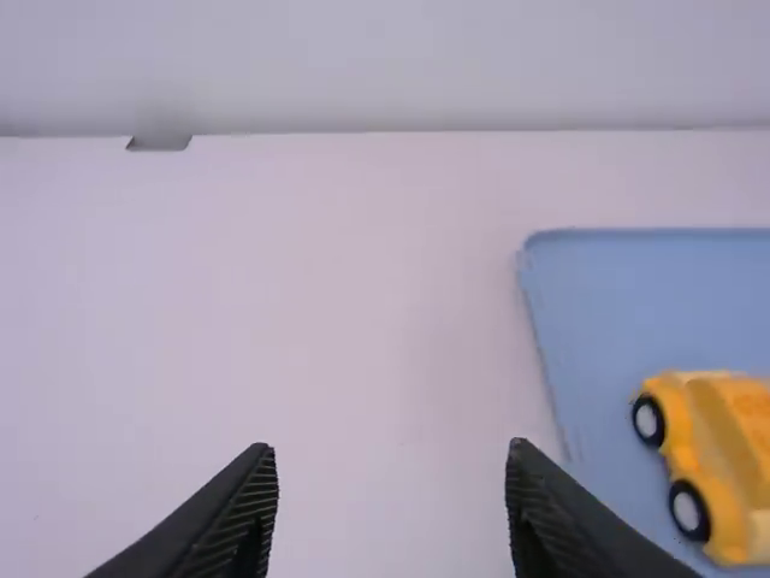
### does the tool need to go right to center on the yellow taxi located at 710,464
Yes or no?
yes

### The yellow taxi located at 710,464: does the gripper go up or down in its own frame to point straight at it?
down

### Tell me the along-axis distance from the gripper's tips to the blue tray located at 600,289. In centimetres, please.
24.8 cm

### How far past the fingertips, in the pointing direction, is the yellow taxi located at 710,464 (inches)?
4.0 in

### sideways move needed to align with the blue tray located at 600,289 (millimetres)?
158 mm right

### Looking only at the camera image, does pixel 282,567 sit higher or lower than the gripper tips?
lower

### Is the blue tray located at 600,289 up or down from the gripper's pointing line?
down

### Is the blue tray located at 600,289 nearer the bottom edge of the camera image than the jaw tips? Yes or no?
no

